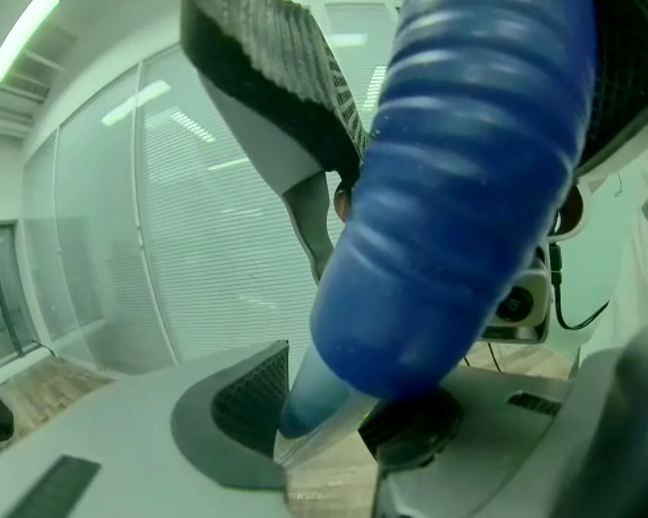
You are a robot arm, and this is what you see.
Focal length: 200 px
Q: Quick one: depth of the spot at pixel 372,60?
[A] 749 mm
[B] 2466 mm
[C] 1359 mm
A: A
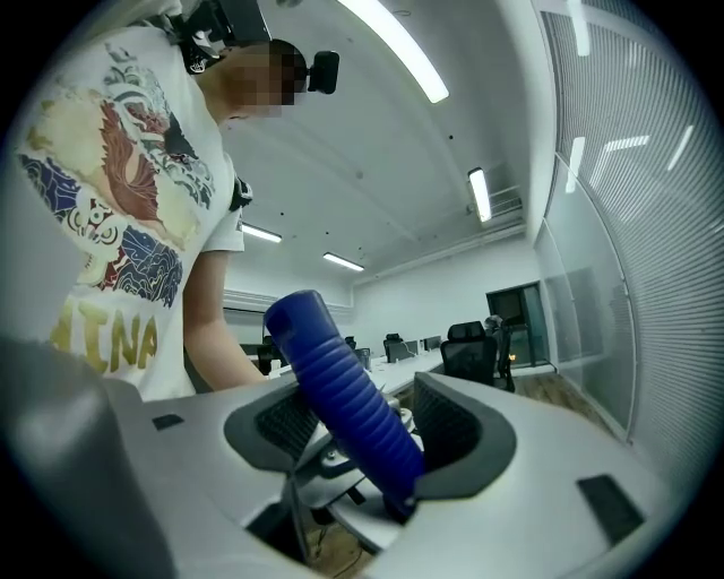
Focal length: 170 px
Q: Quick one: depth of the spot at pixel 401,166?
[A] 7906 mm
[B] 4341 mm
[C] 1309 mm
[D] 2383 mm
A: D
